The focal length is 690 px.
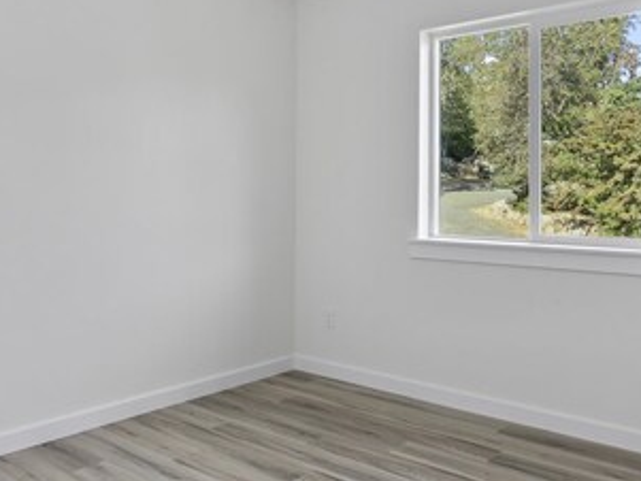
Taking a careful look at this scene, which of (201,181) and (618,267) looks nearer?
(618,267)

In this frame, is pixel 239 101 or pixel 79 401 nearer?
pixel 79 401

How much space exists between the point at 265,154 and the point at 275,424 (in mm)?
1645

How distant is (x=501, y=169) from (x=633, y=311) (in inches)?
38.2

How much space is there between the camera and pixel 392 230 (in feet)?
13.2

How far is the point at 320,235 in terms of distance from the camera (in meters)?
4.38

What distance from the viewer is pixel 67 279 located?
3.21m

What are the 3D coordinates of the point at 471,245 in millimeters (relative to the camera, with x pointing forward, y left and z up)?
(3681, -790, -20)

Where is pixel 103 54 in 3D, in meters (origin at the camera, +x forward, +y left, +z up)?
(3.28, 1.07, 0.92)

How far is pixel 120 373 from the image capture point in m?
3.49

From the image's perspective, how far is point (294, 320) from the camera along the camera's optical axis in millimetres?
4554

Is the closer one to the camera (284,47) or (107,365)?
(107,365)

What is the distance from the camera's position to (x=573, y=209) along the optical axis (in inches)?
136

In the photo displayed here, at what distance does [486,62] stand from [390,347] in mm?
1701

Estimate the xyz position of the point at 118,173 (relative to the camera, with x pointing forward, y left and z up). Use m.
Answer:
(3.41, 1.02, 0.34)

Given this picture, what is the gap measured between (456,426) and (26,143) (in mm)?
2448

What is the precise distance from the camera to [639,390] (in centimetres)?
321

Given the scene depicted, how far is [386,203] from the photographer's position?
13.3ft

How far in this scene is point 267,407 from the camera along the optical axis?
3.76 metres

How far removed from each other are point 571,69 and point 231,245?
6.85 ft

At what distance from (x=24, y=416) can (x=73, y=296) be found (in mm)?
562
